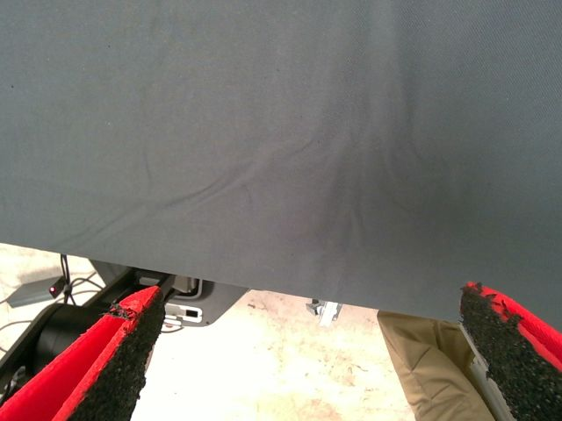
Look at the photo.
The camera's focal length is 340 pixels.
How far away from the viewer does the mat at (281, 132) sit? Approximately 24.9 centimeters.
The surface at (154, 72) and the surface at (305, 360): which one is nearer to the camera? Closer: the surface at (154, 72)
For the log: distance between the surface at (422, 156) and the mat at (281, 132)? Straight line: 10.7 centimeters.
